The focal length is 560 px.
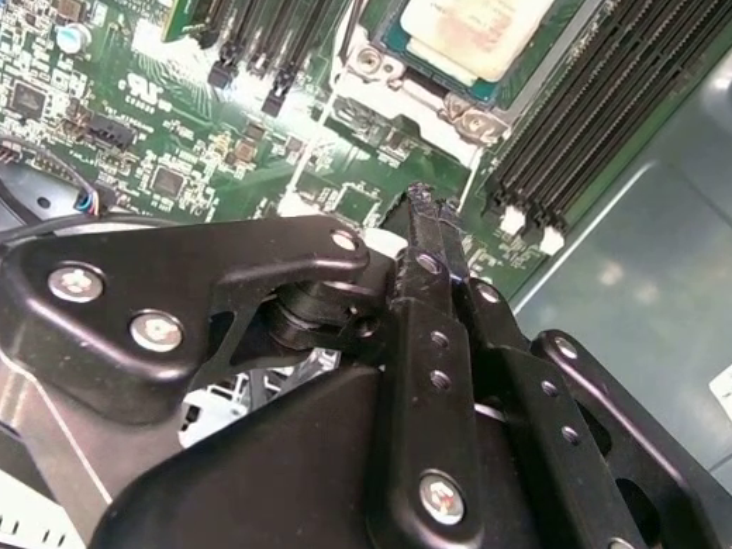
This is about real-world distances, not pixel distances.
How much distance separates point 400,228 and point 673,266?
10.1 centimetres

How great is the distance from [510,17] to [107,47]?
0.145 meters

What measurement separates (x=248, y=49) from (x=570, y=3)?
0.115 m

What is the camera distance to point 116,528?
2.06 inches

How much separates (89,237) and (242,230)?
2.8cm

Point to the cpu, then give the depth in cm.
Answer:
[493, 6], 18.4 cm

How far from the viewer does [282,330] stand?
0.109 meters

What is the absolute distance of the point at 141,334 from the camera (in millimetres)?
69

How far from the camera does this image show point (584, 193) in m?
0.231

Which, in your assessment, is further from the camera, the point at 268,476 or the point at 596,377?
the point at 596,377

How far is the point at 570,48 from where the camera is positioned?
0.652ft

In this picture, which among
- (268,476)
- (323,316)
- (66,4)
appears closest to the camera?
(268,476)

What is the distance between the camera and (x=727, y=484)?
0.455ft

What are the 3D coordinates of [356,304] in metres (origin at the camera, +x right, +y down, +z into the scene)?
(-0.002, 0.006, 0.111)

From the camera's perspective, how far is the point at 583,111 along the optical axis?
210mm

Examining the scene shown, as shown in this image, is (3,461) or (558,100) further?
(558,100)

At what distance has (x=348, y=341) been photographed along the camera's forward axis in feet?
0.374

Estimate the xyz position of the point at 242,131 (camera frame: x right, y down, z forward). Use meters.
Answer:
(-0.049, -0.057, 0.221)
